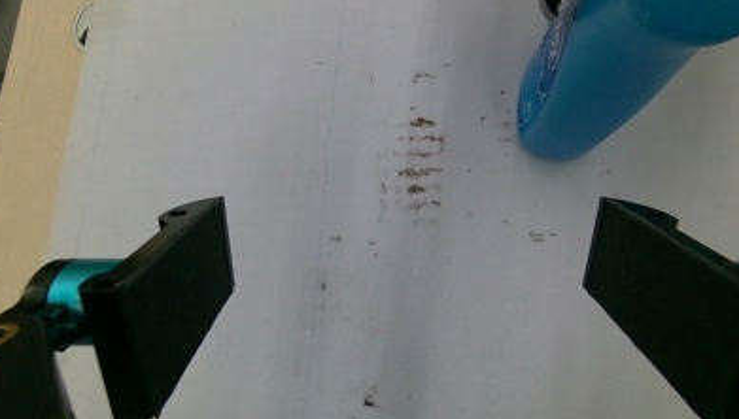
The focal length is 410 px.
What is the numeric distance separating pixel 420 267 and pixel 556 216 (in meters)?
0.089

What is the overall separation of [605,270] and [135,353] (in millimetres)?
100

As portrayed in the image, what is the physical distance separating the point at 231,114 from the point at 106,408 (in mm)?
215

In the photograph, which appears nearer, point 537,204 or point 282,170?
point 537,204

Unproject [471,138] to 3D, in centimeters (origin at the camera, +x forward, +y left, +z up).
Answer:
(26.3, -6.6, 4.6)

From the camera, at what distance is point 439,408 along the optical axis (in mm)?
243

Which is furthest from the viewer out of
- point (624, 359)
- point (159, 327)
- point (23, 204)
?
point (23, 204)

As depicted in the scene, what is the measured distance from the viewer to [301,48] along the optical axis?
0.288 metres

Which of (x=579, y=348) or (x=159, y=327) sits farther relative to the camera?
(x=579, y=348)

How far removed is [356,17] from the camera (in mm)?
285

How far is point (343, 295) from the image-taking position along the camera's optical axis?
0.260m

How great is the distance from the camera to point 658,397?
0.749ft

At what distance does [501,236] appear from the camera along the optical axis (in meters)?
0.252

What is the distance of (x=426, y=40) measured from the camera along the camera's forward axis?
0.276 meters

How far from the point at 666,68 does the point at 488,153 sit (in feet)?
0.387

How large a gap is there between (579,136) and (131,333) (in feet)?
0.703

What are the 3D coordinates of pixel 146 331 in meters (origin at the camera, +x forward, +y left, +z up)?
(0.069, 0.038, -0.021)

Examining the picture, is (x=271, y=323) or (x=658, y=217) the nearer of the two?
(x=658, y=217)

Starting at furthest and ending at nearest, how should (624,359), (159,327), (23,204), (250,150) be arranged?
(23,204) > (250,150) > (624,359) > (159,327)

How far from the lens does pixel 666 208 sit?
0.241 meters

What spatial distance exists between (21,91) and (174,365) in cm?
38.0

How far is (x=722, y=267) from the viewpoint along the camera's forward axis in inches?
2.61

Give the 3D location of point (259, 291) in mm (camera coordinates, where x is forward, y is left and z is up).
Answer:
(268, 72, -54)
